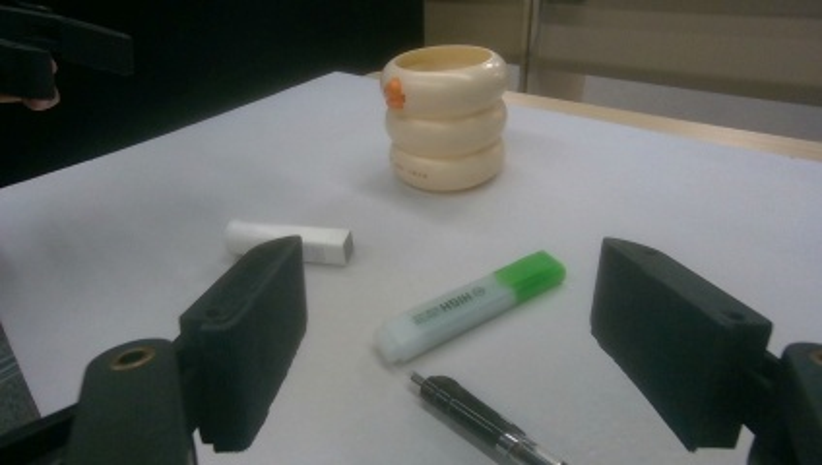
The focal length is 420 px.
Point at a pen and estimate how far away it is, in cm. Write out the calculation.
Position in the image: (497, 433)
Endpoints: (477, 436), (495, 411)
Apparent size = sqrt((495 - 477)^2 + (436 - 411)^2) = 31 px
Real size ≈ 1.3 cm
Distance = focal length * real size / apparent size = 420 * 1.3 / 31 = 17.6 cm
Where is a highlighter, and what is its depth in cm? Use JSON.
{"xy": [437, 320], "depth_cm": 22.7}
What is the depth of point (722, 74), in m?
1.39
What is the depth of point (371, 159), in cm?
42.3
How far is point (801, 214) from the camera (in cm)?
29.5
